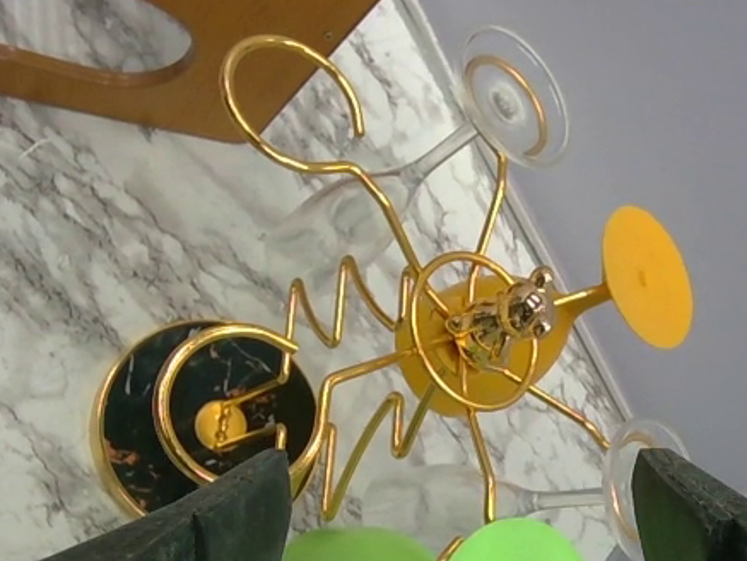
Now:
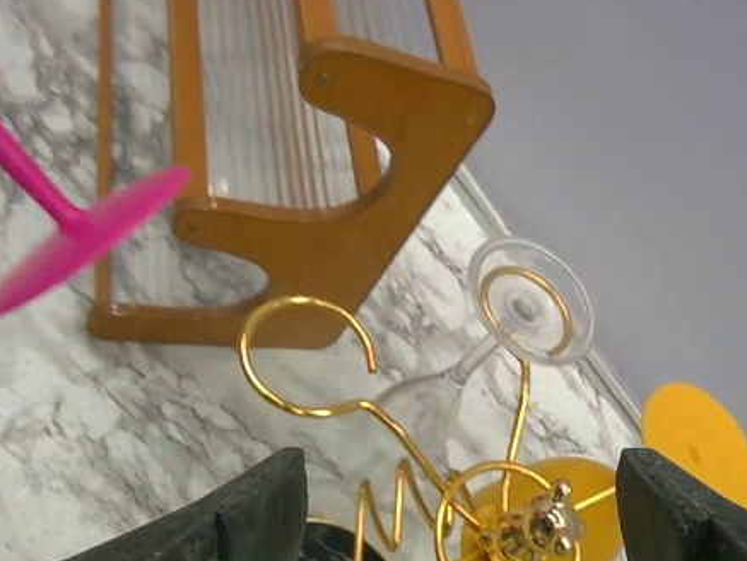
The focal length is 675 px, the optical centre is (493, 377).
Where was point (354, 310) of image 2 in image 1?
[280, 107]
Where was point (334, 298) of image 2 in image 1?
[263, 83]
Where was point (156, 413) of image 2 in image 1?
[49, 185]
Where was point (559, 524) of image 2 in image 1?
[539, 308]
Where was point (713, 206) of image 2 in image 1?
[660, 53]
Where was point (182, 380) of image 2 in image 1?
[78, 153]
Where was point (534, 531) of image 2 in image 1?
[512, 314]
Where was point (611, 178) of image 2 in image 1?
[560, 6]
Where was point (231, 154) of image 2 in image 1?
out of view
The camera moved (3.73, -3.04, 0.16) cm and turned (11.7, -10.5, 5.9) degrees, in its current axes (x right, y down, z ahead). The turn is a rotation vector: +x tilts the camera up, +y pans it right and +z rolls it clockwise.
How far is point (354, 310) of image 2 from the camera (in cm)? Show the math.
In image 1: (280, 107)
Lens distortion: small
With the camera's turn undone = (280, 107) rotated by (-11.7, 10.5, -5.9) degrees = (401, 279)
Shift in x = 401 − 354 = 47 px
Pixels from centre = 401 − 493 = -92 px
Depth = (focal length × move right − pixels from centre × move ahead) ÷ shift = (675 × 3.73 − (-92) × 0.16) ÷ 47 = (2517.75 − (-14.72)) ÷ 47 = 2532.47 ÷ 47 = 53.9 cm
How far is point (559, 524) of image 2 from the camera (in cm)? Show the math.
In image 1: (539, 308)
Lens distortion: small
With the camera's turn undone = (539, 308) rotated by (-11.7, 10.5, -5.9) degrees = (666, 435)
Shift in x = 666 − 559 = 107 px
Pixels from centre = 666 − 493 = 173 px
Depth = (focal length × move right − pixels from centre × move ahead) ÷ shift = (675 × 3.73 − 173 × 0.16) ÷ 107 = (2517.75 − 27.68) ÷ 107 = 2490.07 ÷ 107 = 23.3 cm
